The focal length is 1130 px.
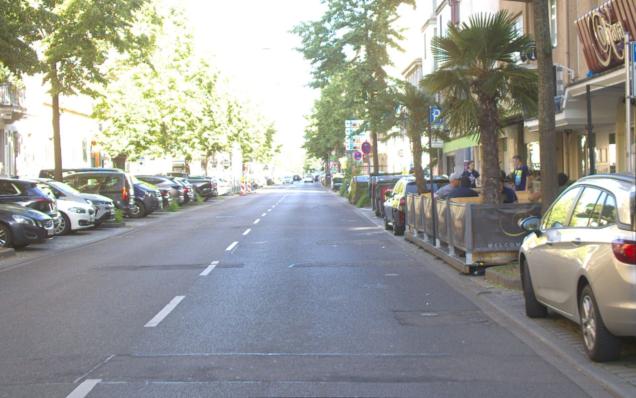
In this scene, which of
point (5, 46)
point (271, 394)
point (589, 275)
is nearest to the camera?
point (271, 394)

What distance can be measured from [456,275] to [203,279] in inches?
146

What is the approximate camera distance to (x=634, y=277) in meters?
8.36

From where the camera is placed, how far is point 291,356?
951cm

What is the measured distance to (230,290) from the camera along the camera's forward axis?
48.6 feet

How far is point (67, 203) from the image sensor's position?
91.5ft

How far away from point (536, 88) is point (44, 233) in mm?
11846

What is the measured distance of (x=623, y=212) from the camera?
28.6 ft

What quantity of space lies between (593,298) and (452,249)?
10092 millimetres

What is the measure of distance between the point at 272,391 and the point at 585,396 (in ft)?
7.17

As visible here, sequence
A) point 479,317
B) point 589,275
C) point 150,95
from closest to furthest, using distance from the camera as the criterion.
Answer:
point 589,275
point 479,317
point 150,95

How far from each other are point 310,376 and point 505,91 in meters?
9.47

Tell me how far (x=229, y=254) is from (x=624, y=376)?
13.4m

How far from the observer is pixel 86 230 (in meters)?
31.9

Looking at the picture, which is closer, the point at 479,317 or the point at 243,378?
the point at 243,378

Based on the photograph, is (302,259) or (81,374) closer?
(81,374)

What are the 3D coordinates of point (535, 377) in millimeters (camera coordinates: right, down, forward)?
(1662, 1366, 8574)

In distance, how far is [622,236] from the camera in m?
8.70

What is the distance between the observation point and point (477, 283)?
15.5 meters

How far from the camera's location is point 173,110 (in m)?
62.7

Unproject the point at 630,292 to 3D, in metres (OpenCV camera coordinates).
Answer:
(2.34, 0.72, 8.42)

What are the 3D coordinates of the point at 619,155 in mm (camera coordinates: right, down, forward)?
(7214, -937, 26950)

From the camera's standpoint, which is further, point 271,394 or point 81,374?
point 81,374
